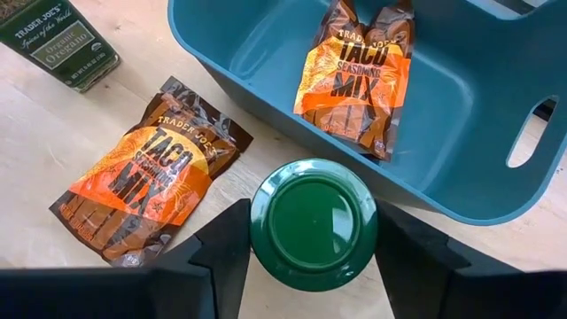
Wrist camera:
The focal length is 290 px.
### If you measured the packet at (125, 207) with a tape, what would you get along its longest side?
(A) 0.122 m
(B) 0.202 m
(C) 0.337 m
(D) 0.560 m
A

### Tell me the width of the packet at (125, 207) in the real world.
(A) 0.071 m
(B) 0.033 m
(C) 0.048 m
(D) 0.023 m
A

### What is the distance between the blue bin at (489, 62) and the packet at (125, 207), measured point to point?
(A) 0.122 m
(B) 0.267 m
B

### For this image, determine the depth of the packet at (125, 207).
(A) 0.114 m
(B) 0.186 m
B

